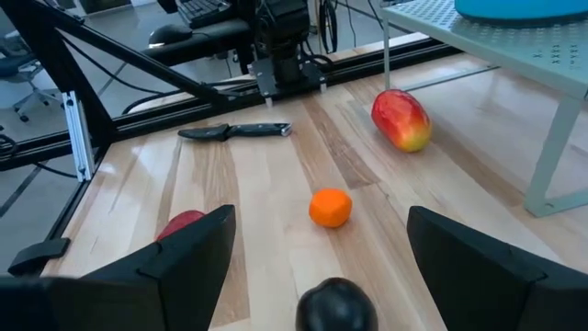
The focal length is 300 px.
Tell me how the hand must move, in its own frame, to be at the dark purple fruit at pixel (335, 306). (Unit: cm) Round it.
right 2, down 10, forward 6
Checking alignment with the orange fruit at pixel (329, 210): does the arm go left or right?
right
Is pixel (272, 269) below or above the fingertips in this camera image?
Below.
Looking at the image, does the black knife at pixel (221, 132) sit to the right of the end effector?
Nope.
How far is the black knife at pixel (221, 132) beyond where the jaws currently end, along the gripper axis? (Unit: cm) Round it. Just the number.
37
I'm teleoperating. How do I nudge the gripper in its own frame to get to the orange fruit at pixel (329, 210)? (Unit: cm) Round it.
right 2, down 9, forward 16
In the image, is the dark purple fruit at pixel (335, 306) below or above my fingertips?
Below.
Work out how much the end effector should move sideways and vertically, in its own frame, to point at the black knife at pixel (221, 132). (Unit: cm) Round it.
left 13, down 6
